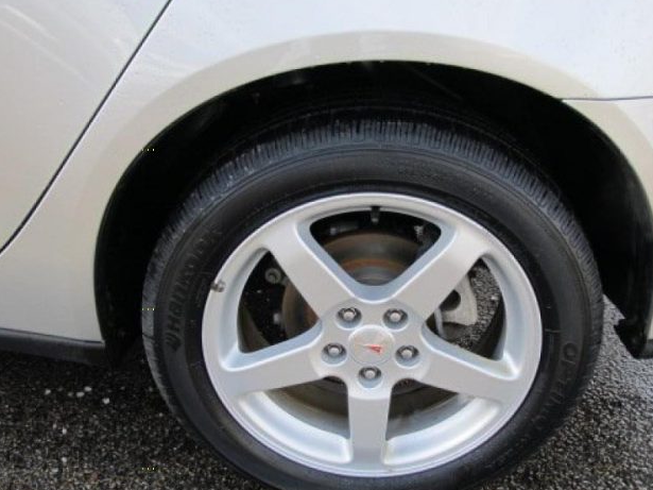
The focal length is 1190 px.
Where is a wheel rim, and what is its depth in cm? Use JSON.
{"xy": [371, 347], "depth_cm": 160.9}
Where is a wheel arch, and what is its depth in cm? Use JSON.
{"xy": [456, 86], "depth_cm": 159.9}
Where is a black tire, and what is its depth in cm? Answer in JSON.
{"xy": [391, 168], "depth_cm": 149.0}
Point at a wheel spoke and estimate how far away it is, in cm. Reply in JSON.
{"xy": [274, 366], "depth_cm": 163.5}
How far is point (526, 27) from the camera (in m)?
1.409
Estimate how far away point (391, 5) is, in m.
1.402
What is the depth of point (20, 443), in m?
1.833
